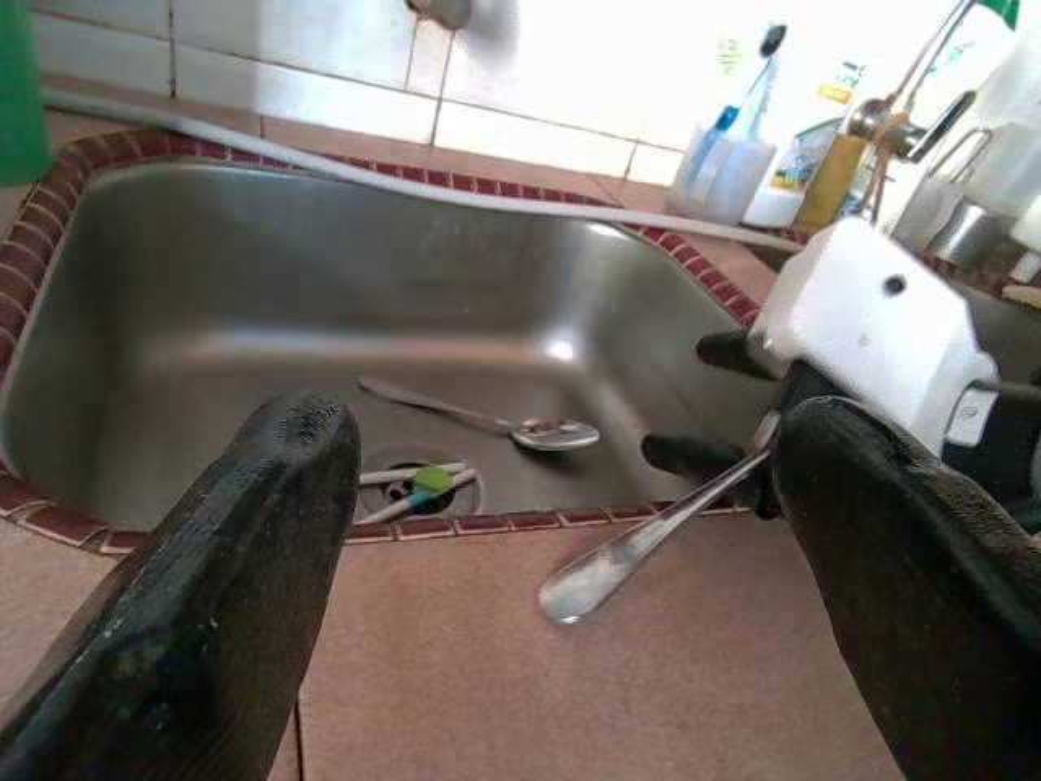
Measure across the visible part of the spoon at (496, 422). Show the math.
Real span ≈ 15.9 cm
Opposite edges: (389, 399), (594, 444)
Span in pixels = √((594 − 389)² + (444 − 399)²) = 210 px
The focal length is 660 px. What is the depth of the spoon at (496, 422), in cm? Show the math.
Depth = focal length × real span / span in pixels = 660 × 15.9 / 210 = 50.0 cm
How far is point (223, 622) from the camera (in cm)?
6.0
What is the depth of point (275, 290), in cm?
46.0
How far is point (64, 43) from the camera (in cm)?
40.9
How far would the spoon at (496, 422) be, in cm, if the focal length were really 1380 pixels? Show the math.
Depth = focal length × real span / span in pixels = 1380 × 15.9 / 210 = 104.5 cm
